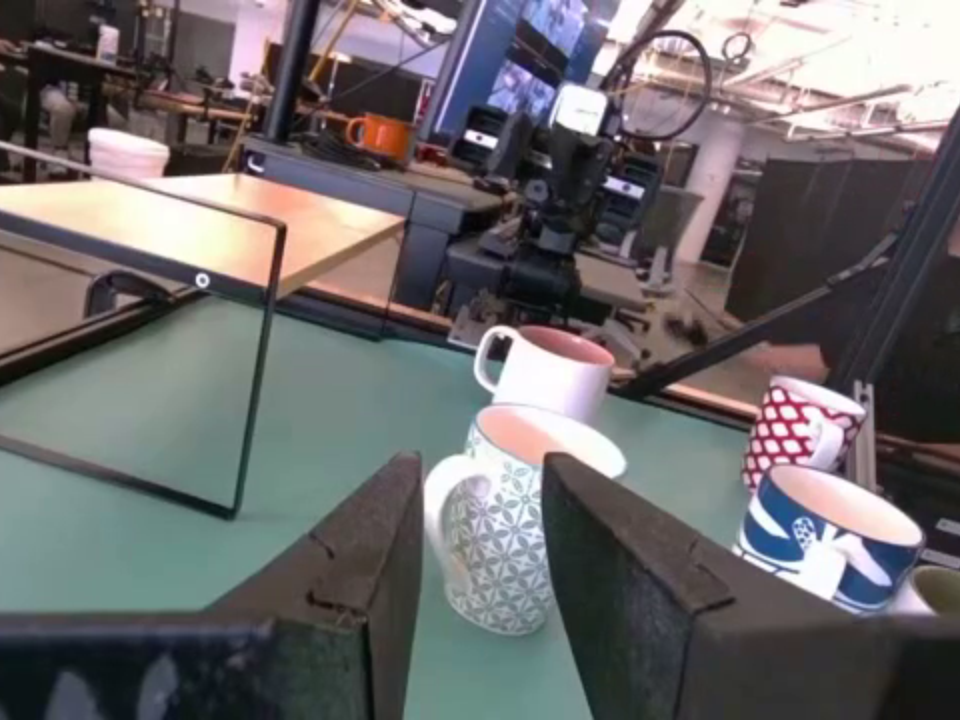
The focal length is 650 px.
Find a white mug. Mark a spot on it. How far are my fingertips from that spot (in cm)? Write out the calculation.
Where the fingertips would meet: at (485, 480), depth: about 11.0 cm
White mug: at (485, 529), depth: about 33.0 cm
Forward = object depth - fingertip depth = 33.0 - 11.0 = 22.0 cm
Right of the fingertips: about 2.0 cm
Down from the fingertips: about 6.4 cm
Distance = sqrt(forward^2 + right^2 + down^2) = sqrt(22.0^2 + 2.0^2 + 6.4^2) = 23.0 cm
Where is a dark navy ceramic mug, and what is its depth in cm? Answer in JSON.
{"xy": [827, 537], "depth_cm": 33.5}
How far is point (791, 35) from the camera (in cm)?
313.5
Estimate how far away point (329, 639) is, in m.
0.046
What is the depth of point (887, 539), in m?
0.334
